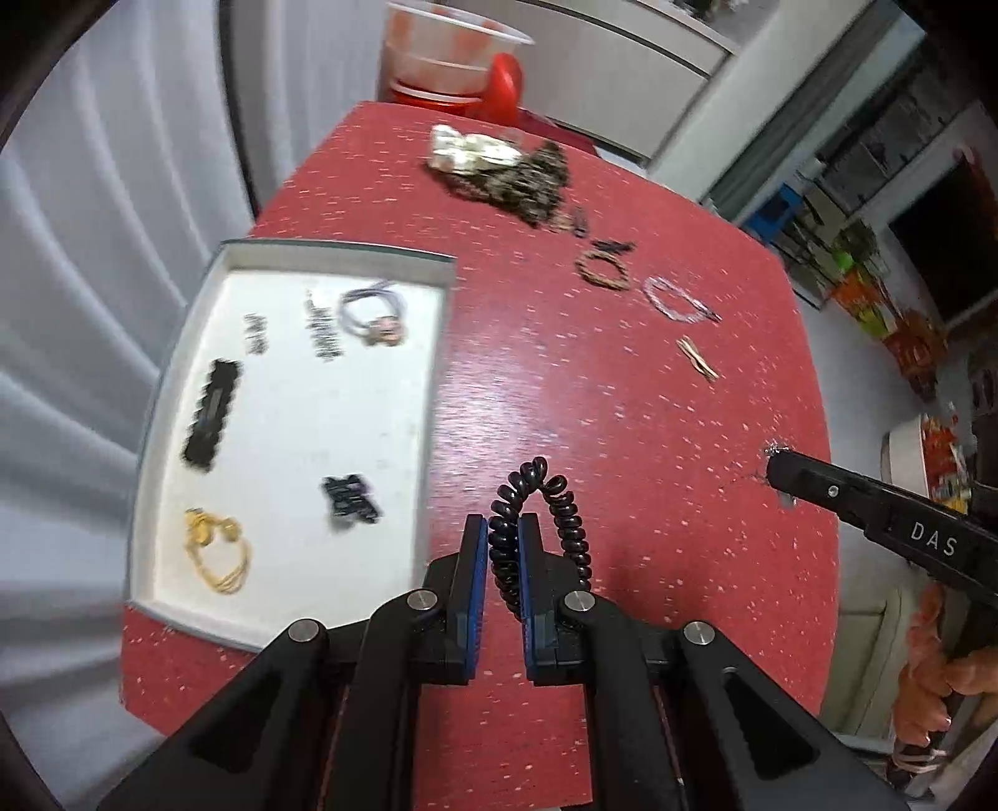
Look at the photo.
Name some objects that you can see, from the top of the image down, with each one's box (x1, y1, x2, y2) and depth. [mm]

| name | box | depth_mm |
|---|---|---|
| white shallow box | [128, 239, 455, 649] | 241 |
| black hair clip | [591, 240, 636, 255] | 381 |
| black hair clip | [182, 359, 240, 472] | 218 |
| black hair clip | [322, 474, 381, 523] | 225 |

